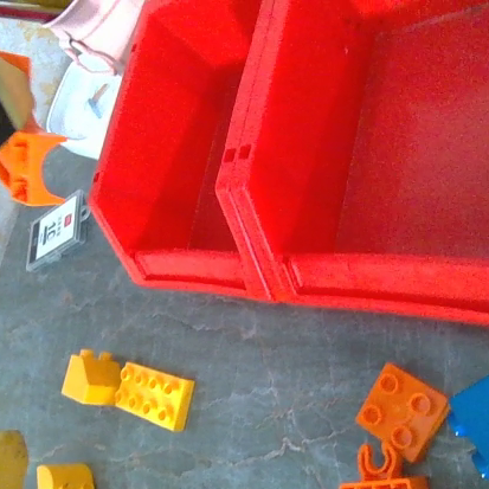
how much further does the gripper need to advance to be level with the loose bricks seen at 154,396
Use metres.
About 0.170 m
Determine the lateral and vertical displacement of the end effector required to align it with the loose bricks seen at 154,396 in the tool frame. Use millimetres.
Left by 69 mm, down by 128 mm
